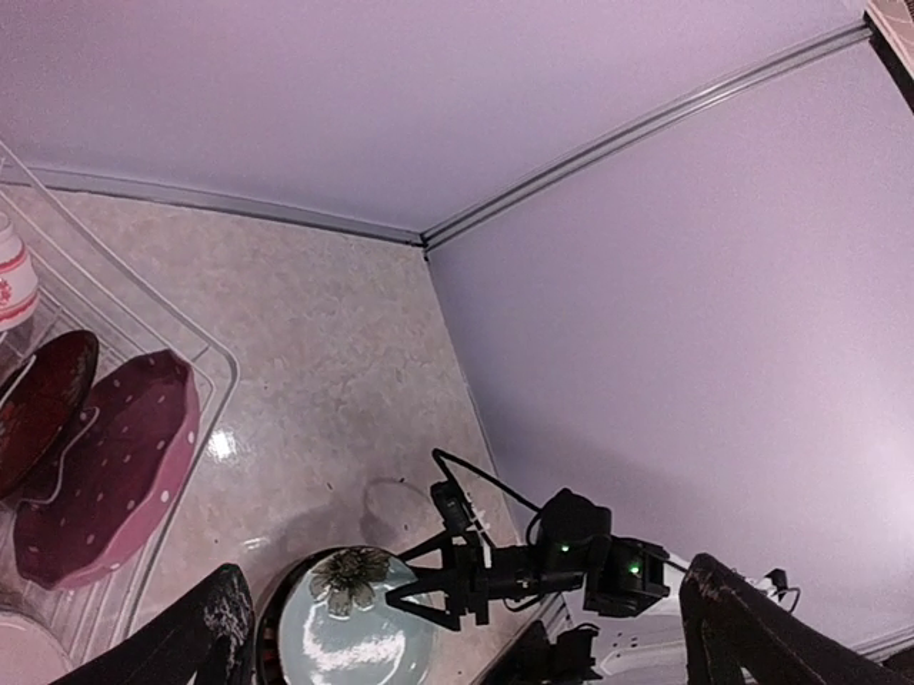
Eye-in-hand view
Would a gripper entering from the right border of the photo reach the pink plate at (x=124, y=470) sooner than one entering from the left border?

no

Does the left side of the frame lie nearer to the pink plate at (x=124, y=470) than the right side does?

yes

I want a half-size crop that excludes the part of the dark red plate at (x=46, y=400). Which half do I discard, left or right?

left

